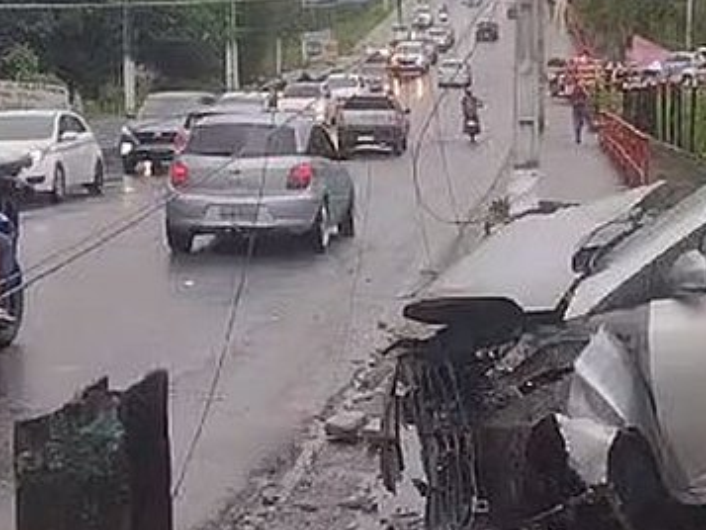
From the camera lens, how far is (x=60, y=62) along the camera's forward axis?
4718 cm

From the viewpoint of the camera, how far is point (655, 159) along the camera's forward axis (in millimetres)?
28820

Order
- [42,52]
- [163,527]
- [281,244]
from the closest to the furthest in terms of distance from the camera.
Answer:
[163,527] → [281,244] → [42,52]

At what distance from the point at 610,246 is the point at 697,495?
1187mm

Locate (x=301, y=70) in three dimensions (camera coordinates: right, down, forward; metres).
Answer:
(-0.54, -2.05, 21.32)

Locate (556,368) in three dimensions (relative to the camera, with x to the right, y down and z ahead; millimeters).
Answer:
(696, 355, 6874)

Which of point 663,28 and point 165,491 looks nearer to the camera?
point 165,491

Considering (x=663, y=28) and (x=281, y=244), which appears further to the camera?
(x=663, y=28)

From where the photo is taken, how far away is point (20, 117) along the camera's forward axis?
29.3 metres

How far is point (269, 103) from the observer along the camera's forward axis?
18.9 metres

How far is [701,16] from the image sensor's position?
69938 mm

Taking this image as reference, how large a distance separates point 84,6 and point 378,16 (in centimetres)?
2928

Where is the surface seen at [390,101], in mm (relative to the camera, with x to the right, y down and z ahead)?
(423, -1830, 22692)

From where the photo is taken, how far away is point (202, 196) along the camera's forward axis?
62.3 ft

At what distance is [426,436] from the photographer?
724 cm

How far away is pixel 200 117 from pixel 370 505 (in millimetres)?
12656

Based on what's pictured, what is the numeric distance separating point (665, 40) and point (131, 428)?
69.8m

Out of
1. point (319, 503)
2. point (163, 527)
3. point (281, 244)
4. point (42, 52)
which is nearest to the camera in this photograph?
point (163, 527)

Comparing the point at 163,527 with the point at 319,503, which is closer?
the point at 163,527

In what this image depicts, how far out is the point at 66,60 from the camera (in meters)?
47.3

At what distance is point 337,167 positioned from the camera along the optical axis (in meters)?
20.9

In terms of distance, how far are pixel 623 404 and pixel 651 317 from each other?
0.31 m

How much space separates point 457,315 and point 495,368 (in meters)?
0.24
